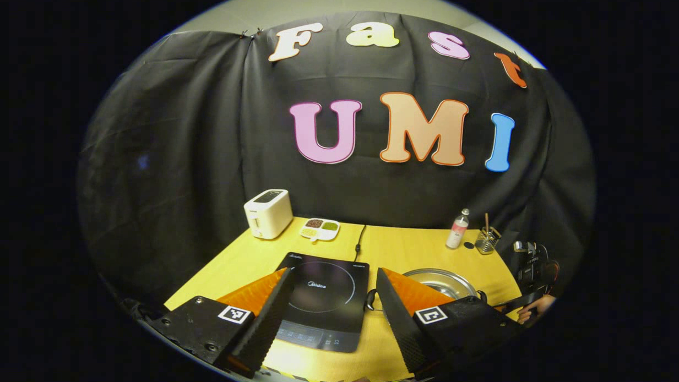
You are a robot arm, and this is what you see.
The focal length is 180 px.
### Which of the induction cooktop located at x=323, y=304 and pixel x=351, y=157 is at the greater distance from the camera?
pixel x=351, y=157

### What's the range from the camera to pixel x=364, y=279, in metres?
0.411

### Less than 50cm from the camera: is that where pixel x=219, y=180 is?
No

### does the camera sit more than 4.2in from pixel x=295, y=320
Yes

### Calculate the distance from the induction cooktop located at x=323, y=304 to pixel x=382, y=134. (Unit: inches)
25.0

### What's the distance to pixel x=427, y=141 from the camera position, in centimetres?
57.9

